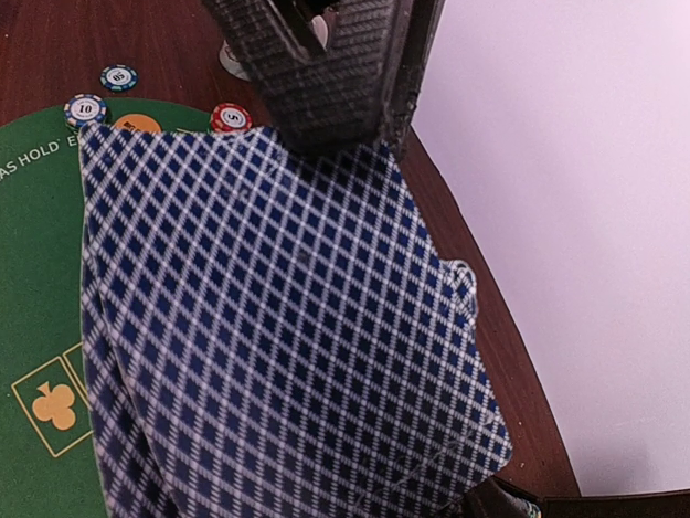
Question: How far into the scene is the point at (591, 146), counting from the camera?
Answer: 40.8 cm

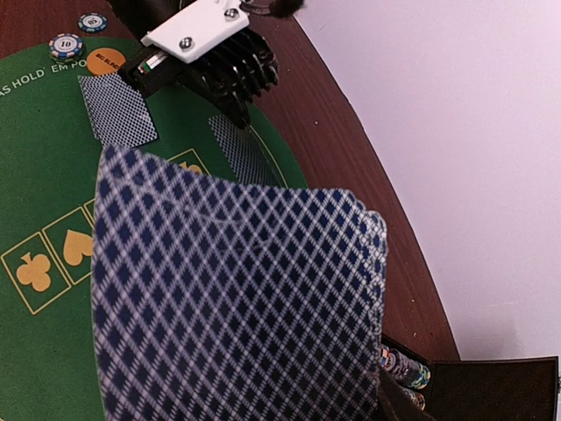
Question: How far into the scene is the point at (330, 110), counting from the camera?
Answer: 50.6 cm

